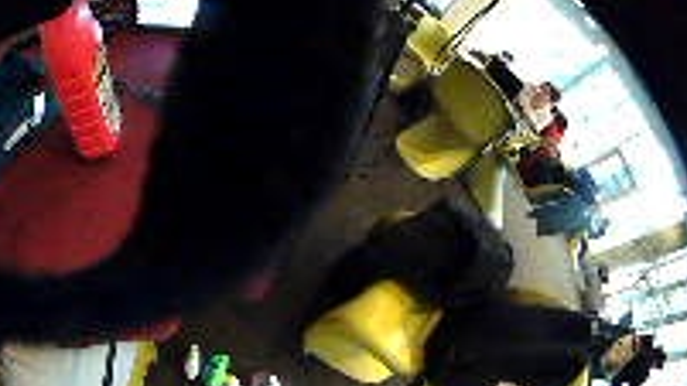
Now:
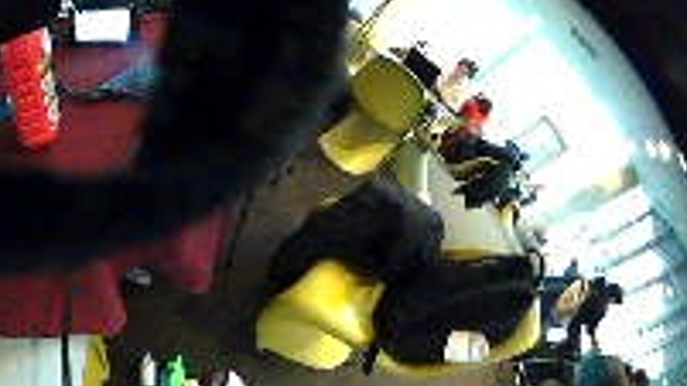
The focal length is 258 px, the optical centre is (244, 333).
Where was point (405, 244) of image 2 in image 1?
[467, 277]
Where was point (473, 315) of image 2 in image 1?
[522, 371]
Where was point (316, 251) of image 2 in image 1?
[377, 268]
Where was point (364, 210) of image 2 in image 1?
[430, 233]
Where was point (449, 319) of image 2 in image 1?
[498, 369]
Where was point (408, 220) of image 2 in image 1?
[475, 252]
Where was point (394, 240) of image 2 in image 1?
[457, 271]
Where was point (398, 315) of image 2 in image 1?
[450, 349]
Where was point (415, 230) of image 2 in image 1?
[480, 264]
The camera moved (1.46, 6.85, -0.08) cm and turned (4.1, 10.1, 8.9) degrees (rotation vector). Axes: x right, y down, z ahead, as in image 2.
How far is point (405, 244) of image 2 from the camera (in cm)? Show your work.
In image 1: (467, 277)
Lens distortion: too large to triangulate
Depth by eye: about 58.3 cm
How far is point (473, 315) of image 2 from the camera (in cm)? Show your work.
In image 1: (522, 371)
Lens distortion: too large to triangulate
Depth by eye: about 49.5 cm
